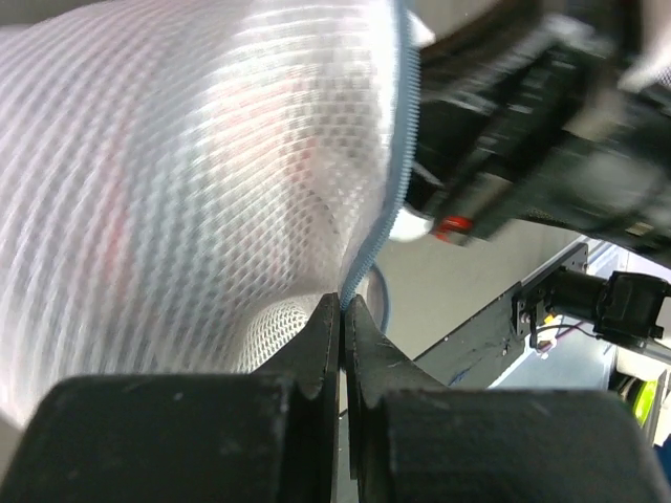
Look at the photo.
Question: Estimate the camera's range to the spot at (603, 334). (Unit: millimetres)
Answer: I'd say 498mm.

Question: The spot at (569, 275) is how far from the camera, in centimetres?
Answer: Its depth is about 54.9cm.

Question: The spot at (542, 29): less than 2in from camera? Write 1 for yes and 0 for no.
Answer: 0

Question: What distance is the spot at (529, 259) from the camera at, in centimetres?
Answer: Approximately 52.0cm.

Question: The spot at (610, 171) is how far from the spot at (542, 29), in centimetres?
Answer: About 5.5cm.

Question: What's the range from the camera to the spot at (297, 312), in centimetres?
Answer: Estimated at 15.2cm.

